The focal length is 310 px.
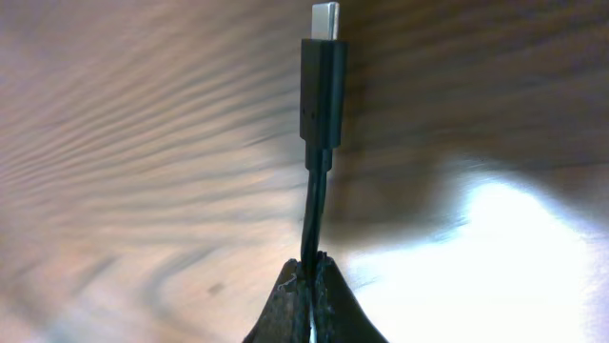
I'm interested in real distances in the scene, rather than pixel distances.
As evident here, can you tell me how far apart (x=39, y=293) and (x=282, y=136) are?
31.8cm

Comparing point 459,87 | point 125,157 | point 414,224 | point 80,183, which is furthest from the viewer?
point 80,183

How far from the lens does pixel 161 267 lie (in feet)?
0.521

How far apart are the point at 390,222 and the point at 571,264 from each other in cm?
4.3

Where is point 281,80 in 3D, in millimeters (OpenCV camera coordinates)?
(-5, -24, 83)

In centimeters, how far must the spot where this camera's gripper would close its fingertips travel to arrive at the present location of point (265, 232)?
2.6

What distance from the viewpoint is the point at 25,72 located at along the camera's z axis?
0.127m

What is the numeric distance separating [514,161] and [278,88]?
0.060 metres

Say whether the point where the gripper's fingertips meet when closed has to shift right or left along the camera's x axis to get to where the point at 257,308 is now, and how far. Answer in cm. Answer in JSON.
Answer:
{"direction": "left", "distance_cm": 2.0}

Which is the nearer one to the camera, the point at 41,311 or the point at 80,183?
the point at 80,183

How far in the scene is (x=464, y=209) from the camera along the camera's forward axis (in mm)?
79

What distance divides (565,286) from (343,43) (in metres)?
0.082

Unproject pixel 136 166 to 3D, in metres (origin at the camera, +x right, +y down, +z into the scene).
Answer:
(-0.068, -0.001, 0.127)

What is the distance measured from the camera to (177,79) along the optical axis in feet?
0.317

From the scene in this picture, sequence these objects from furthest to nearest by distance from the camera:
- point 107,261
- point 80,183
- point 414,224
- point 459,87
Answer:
point 107,261, point 80,183, point 414,224, point 459,87

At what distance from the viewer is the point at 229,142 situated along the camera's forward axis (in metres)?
0.100

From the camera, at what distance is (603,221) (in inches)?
2.65

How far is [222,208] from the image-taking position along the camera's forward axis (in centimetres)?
11.7

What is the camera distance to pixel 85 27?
0.335ft

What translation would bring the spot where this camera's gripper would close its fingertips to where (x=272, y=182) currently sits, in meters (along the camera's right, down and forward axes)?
(-0.009, -0.031, 0.006)

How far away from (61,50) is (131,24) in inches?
1.58

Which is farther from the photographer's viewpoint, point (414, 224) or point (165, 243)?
point (165, 243)

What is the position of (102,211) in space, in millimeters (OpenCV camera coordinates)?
(-101, 21, 156)

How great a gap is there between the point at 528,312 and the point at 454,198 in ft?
0.134

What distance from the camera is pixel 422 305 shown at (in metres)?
0.100

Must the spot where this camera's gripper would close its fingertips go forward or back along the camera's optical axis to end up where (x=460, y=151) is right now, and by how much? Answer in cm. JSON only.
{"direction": "back", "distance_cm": 2.2}

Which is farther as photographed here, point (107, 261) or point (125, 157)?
point (107, 261)
